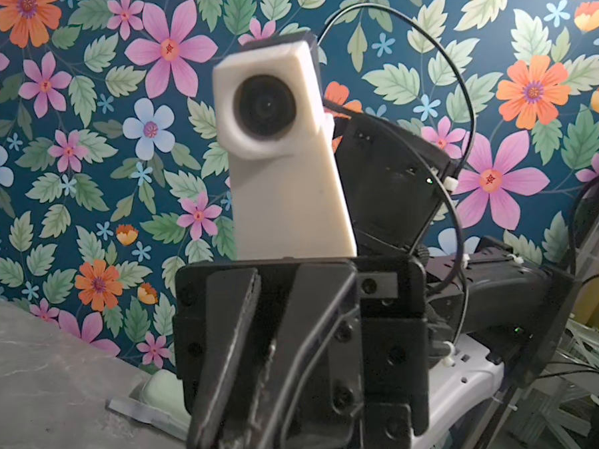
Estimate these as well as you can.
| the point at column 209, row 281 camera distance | 17.3 cm. |
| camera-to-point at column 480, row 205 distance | 69.4 cm. |
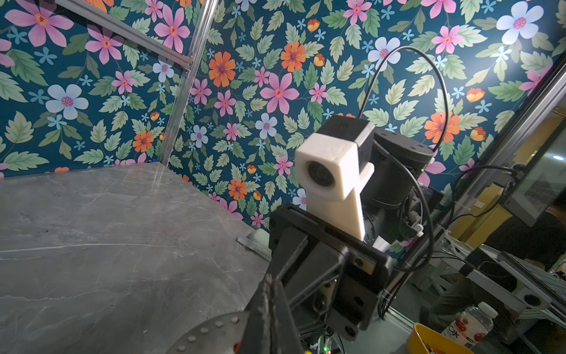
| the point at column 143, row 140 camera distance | 76.5 cm. |
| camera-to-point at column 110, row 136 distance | 65.1 cm. |
